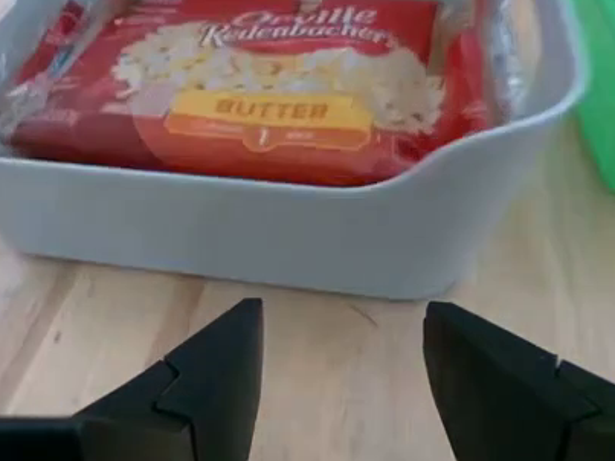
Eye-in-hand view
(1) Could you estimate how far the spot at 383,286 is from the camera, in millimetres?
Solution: Approximately 153 millimetres
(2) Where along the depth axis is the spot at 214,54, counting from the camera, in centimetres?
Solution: Approximately 17.2 centimetres
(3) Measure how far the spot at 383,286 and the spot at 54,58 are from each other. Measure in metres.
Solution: Approximately 0.152 metres
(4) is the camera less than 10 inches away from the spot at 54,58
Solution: Yes
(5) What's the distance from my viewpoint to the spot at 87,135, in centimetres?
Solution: Approximately 15.6 centimetres
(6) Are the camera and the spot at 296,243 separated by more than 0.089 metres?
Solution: Yes
